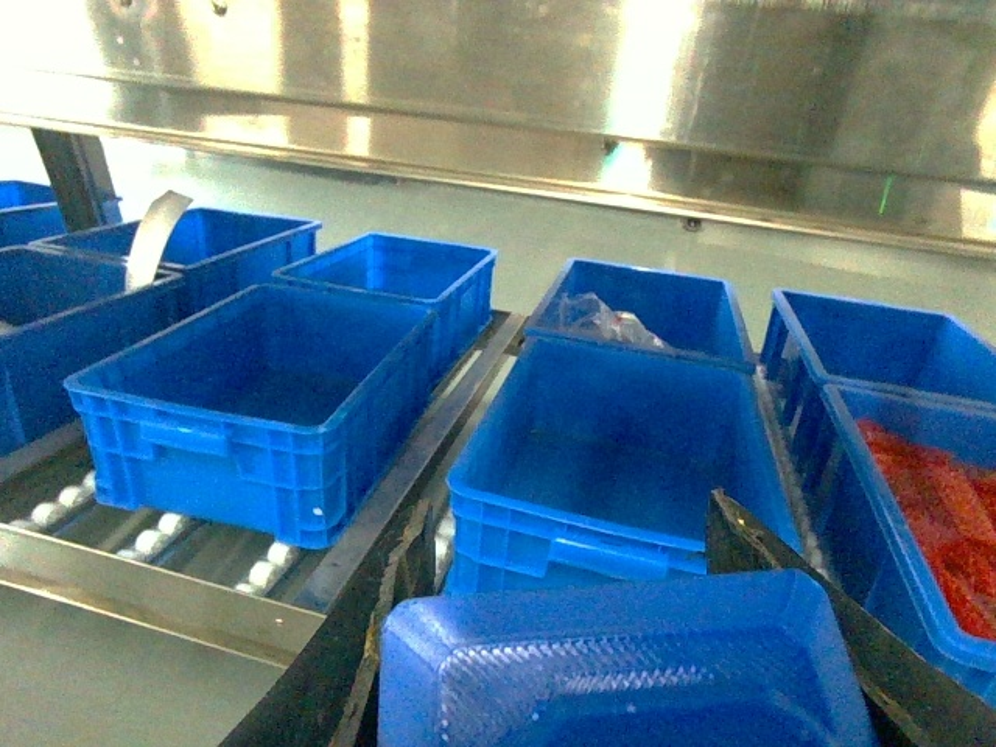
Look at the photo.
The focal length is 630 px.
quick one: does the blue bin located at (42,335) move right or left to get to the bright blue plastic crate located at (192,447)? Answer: Right.
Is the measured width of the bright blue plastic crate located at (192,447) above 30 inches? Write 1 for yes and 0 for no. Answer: 0
